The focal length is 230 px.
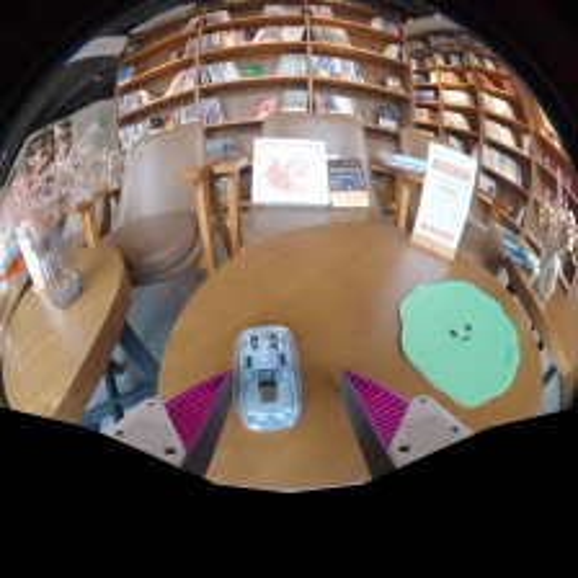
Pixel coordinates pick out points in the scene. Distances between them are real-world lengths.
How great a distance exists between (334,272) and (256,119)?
67.84 inches

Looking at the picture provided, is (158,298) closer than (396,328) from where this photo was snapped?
No

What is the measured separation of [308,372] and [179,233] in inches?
26.21

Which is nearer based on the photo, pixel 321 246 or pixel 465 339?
pixel 465 339

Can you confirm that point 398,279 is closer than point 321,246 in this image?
Yes

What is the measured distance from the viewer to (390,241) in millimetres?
417

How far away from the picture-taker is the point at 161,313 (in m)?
1.022

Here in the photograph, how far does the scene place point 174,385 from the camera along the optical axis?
19.3 centimetres

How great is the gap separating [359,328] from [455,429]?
192 mm

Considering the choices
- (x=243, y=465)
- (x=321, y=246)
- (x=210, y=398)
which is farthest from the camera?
(x=321, y=246)

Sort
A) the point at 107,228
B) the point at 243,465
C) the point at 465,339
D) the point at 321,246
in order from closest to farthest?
1. the point at 243,465
2. the point at 465,339
3. the point at 321,246
4. the point at 107,228

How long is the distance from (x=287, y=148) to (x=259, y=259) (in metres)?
0.661

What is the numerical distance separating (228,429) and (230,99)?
2.209 meters

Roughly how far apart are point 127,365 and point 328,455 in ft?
3.146

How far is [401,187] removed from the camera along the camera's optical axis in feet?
2.125

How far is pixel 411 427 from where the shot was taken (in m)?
0.074

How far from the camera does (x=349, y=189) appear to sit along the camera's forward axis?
2.663 feet

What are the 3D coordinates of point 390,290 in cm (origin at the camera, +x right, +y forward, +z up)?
(14.7, 30.4, -0.3)

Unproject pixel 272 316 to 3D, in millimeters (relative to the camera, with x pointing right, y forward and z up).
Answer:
(-20, 269, -33)

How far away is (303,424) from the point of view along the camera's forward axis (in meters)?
0.170

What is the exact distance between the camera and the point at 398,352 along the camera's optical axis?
22.5cm

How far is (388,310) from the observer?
0.897 ft

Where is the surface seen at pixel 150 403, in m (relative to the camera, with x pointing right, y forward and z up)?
(-0.073, 0.090, -0.061)
